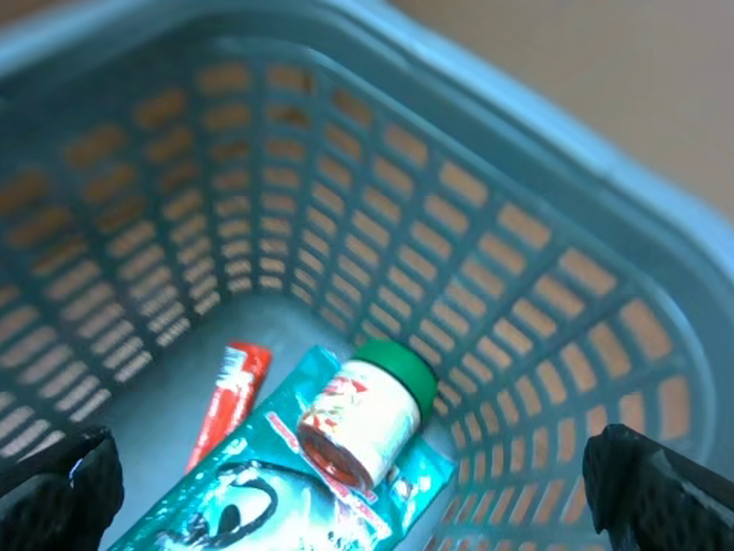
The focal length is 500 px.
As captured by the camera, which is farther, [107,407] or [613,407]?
[107,407]

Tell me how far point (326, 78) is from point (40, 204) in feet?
0.452

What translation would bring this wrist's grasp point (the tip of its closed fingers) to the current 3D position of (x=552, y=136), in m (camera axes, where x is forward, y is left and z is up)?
(0.107, -0.078, 0.090)

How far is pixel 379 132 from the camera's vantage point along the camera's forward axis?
246mm

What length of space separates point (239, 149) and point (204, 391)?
184 millimetres

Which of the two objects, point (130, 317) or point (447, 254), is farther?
point (130, 317)

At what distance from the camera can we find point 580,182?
205 millimetres

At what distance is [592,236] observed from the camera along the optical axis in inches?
8.43

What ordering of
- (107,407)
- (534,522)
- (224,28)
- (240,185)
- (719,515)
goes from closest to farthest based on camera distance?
1. (719,515)
2. (224,28)
3. (534,522)
4. (240,185)
5. (107,407)

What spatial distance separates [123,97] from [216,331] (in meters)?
0.216

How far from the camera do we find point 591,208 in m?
0.208

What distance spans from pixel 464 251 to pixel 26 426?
0.270 m

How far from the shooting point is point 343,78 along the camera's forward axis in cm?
23.6

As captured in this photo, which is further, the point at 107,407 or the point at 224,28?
the point at 107,407

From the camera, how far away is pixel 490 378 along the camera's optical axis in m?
0.309

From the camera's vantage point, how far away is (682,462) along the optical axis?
0.252ft

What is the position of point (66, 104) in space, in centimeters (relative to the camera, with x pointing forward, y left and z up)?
(18.2, 11.2, 6.3)

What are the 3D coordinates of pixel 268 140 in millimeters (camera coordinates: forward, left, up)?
(275, 55, 75)

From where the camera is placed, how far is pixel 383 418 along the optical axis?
317mm

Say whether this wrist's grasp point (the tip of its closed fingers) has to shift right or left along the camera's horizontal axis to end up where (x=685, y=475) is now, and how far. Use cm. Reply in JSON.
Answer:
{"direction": "right", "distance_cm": 5.0}

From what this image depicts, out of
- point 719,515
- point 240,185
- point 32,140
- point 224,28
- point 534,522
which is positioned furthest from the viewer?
point 240,185

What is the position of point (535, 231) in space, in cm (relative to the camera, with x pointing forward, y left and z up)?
(23.0, -7.8, 2.0)

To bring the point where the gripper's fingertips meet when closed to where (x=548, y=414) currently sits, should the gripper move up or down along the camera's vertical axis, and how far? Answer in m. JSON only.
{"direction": "down", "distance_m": 0.041}

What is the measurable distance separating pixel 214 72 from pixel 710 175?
43.4 centimetres

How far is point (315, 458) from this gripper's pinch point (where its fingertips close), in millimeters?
256

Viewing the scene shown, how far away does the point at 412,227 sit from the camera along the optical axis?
10.92 inches

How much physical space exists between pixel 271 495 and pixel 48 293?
18.8 cm
